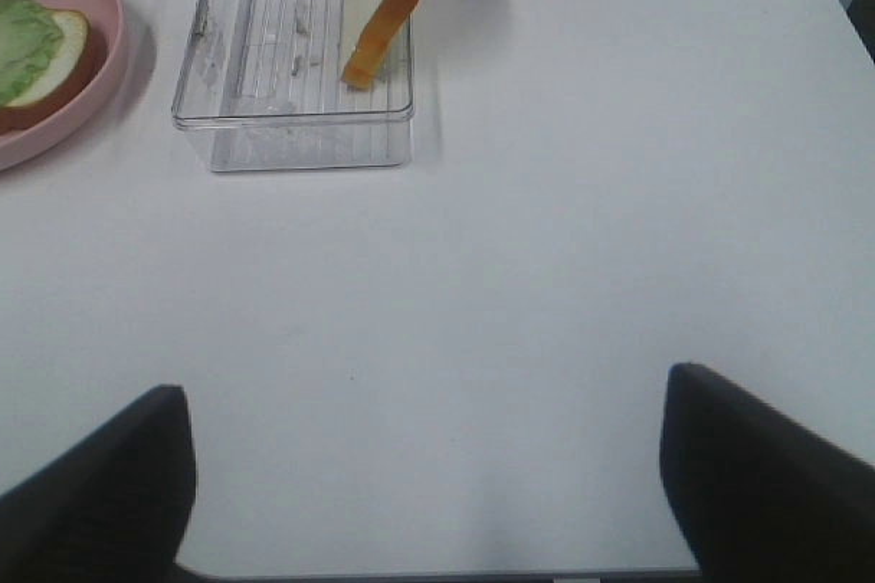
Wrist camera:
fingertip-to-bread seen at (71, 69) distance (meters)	0.416
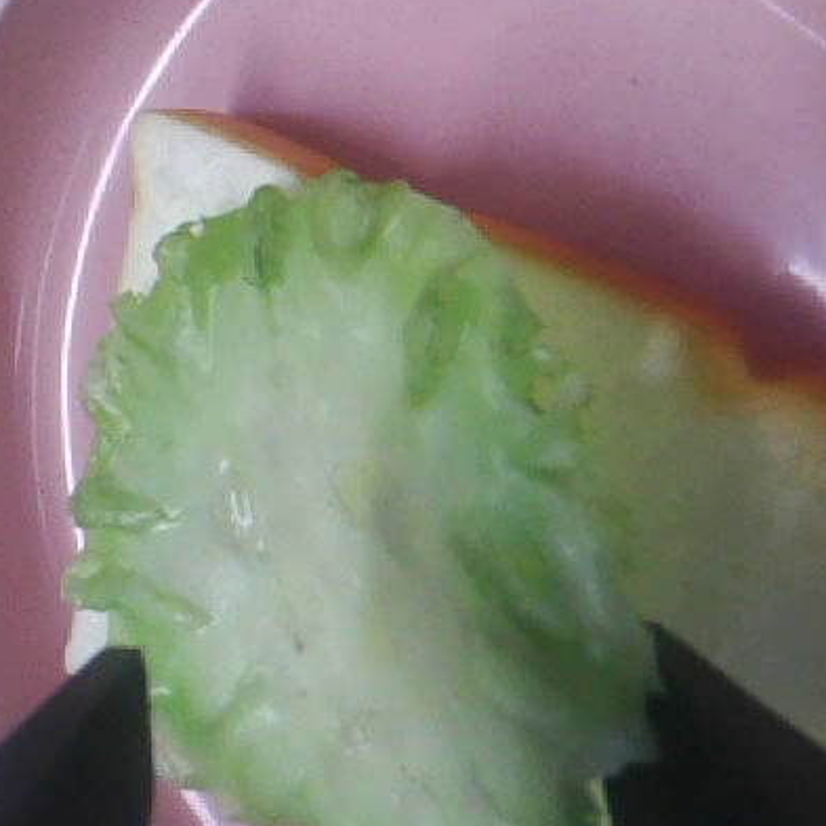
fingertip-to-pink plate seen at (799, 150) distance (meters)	0.084
